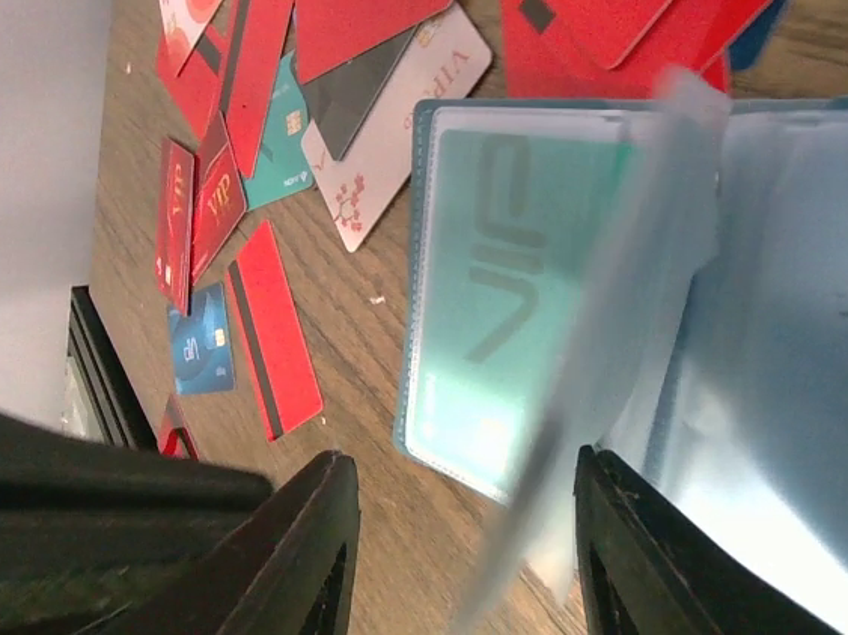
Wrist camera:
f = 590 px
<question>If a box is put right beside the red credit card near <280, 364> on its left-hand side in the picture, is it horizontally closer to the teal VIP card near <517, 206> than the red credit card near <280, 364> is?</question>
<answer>No.</answer>
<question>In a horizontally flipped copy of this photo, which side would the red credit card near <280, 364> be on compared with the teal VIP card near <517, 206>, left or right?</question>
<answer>Right.</answer>
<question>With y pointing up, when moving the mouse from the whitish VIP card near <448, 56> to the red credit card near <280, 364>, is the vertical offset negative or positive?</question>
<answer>Negative.</answer>
